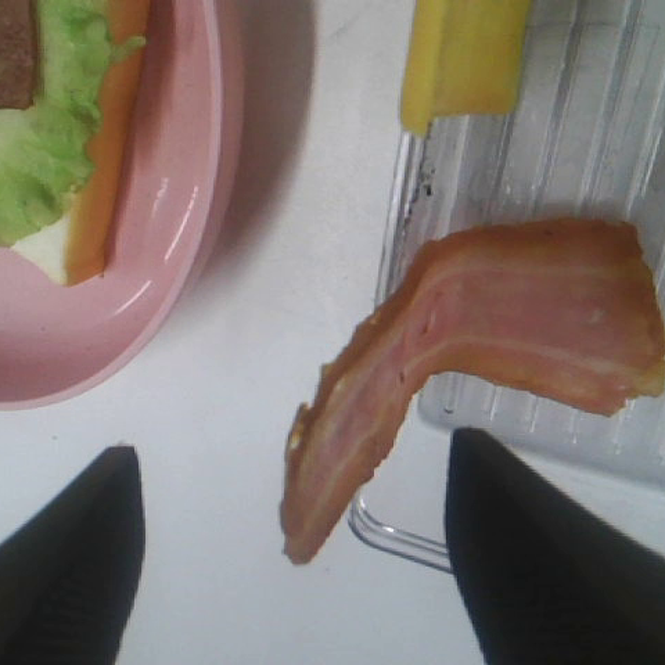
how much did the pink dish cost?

i can't tell what it cost from the photo.

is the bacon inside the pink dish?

no, it's lying partly on the clear tray and partly off it.

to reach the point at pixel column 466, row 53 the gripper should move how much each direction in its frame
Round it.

Head 0.04 meters right, 0.07 meters up and 0.05 meters forward.

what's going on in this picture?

a strip of bacon lies partly over a clear ridged tray on a white surface, with a yellow object at the top, a pink dish holding bread, lettuce and a brown piece at the left, and dark gripper fingers at the bottom.

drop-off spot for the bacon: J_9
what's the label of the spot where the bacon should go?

the bacon should go to J_9.

